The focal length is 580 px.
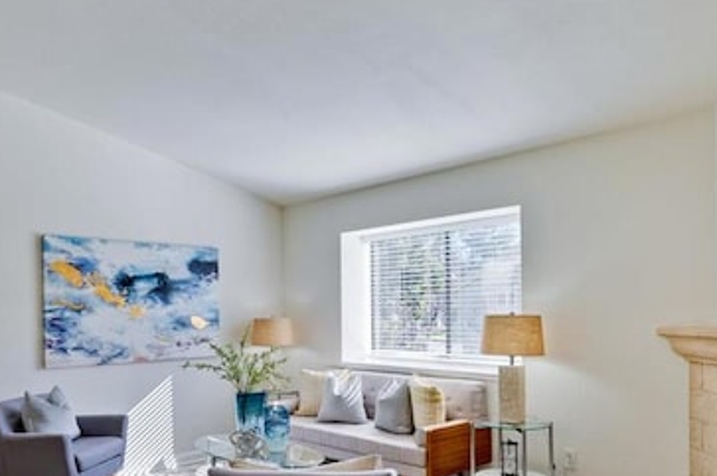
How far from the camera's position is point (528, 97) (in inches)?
137

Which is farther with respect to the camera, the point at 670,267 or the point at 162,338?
the point at 162,338

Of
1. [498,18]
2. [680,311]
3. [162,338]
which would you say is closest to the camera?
[498,18]

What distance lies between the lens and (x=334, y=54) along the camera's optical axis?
3.30 m

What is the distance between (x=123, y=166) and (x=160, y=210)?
1.54ft

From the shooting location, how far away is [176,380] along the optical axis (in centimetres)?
507

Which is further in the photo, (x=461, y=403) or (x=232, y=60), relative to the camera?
(x=461, y=403)

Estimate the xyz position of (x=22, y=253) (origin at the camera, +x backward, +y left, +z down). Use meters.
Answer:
(-4.35, 2.52, 0.13)

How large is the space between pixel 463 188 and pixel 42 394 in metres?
3.57

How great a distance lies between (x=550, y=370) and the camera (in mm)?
3963

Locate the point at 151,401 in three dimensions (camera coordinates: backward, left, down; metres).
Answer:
(-4.88, 1.79, 1.42)

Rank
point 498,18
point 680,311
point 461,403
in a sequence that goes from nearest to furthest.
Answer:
1. point 498,18
2. point 680,311
3. point 461,403

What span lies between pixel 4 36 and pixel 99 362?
2.42 meters

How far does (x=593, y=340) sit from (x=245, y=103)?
2.78 m

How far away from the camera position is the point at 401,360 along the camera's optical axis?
517 centimetres

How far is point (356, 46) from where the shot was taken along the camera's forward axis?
10.5 ft

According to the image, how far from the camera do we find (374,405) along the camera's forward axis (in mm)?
4719

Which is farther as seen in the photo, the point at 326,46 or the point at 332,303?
the point at 332,303

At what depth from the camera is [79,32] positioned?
135 inches

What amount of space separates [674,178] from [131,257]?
4.04 metres

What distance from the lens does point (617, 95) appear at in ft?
11.1

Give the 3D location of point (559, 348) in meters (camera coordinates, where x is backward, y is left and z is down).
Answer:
(-3.93, -1.37, 0.76)

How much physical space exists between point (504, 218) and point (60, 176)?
3.47m
